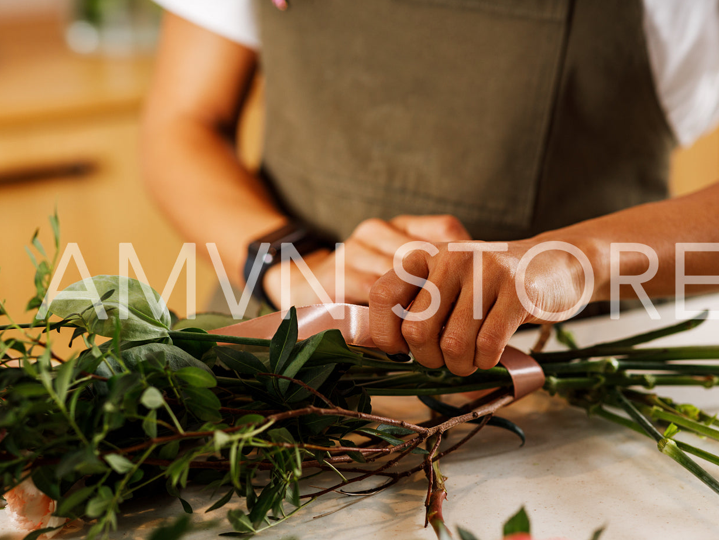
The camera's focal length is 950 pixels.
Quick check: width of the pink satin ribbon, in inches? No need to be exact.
1 inch.

